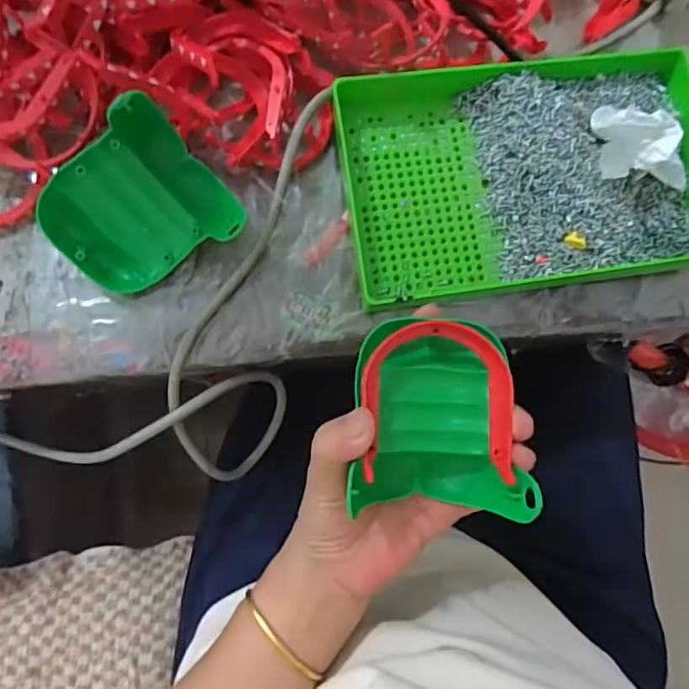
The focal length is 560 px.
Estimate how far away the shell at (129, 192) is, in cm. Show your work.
Endpoints: (113, 101), (232, 239)
Physical span: about 10.7 cm
Span in the image = sqrt((232 - 113)^2 + (239 - 101)^2) = 182 px
Depth = focal length * physical span / span in the image = 560 * 10.7 / 182 = 32.9 cm
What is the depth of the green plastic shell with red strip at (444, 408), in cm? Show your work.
Endpoints: (444, 320), (444, 503)
Physical span: about 9.5 cm
Span in the image = 503 - 320 = 183 px
Depth = focal length * physical span / span in the image = 560 * 9.5 / 183 = 29.1 cm
